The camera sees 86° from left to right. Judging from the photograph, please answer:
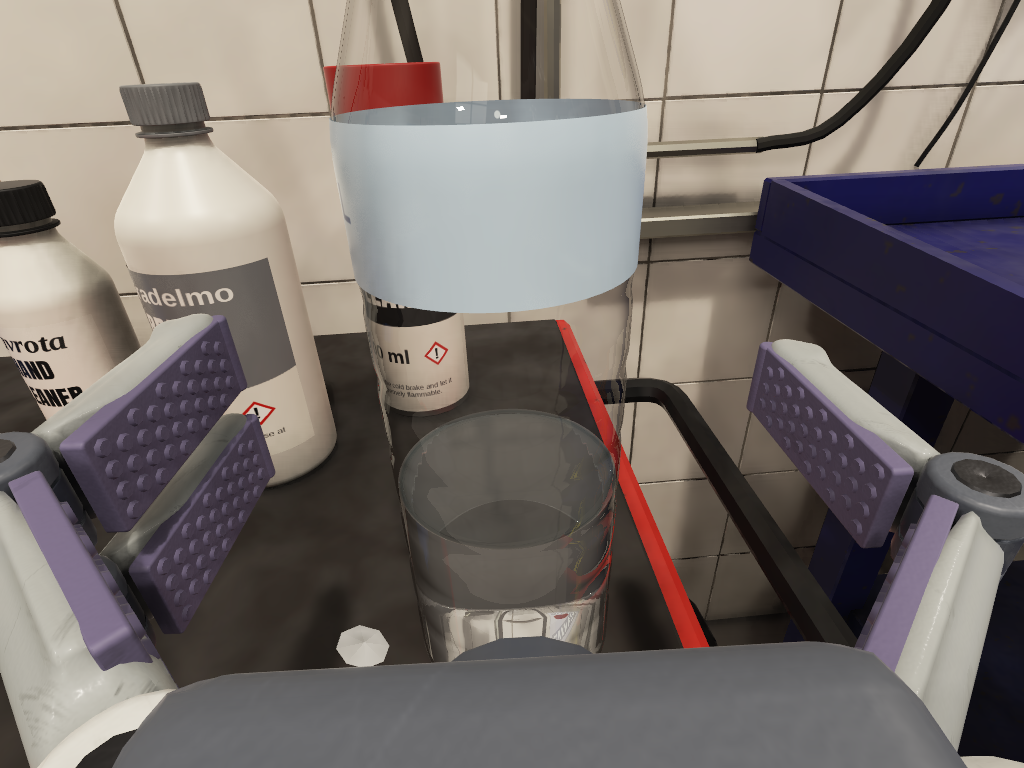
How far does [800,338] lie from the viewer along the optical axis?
0.839 meters

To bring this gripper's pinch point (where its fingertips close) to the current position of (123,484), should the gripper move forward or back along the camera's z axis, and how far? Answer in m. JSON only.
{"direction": "back", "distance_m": 0.046}

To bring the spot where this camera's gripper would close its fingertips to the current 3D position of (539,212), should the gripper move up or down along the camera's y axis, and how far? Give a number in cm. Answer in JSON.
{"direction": "up", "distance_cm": 3.7}

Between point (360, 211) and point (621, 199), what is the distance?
2.36 inches

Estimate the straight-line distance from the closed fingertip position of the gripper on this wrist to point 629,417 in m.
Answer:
0.778

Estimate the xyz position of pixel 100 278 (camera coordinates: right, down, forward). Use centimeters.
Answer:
(-22.0, -5.6, 29.3)

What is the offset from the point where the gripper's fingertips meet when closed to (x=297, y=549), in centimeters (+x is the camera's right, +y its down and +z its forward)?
(-11.0, 8.5, 15.2)

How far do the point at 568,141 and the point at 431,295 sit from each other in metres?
0.044

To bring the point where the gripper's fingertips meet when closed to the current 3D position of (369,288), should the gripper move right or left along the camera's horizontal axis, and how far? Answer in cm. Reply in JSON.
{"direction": "left", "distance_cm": 3.4}

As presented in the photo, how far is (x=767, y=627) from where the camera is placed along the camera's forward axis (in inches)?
45.41

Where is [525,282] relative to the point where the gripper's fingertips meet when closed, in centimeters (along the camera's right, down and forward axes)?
(0.5, -2.3, -1.1)

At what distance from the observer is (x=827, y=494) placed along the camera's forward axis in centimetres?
10.5

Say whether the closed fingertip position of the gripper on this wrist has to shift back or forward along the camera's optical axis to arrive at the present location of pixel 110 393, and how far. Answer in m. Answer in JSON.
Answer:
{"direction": "back", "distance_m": 0.043}

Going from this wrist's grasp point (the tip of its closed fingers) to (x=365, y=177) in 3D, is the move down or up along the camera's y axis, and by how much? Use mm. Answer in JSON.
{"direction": "up", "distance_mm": 46}

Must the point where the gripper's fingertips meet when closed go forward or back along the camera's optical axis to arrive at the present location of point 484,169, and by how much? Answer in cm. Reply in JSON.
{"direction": "back", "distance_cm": 2.3}

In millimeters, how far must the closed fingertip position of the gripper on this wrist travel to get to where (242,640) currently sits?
194

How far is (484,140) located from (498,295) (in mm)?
32

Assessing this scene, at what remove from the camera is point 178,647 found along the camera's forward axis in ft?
0.781

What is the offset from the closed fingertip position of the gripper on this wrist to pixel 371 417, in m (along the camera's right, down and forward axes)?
(-0.098, 0.023, 0.257)

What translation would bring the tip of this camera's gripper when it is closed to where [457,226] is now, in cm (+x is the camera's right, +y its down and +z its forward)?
(-1.0, -3.4, -1.7)
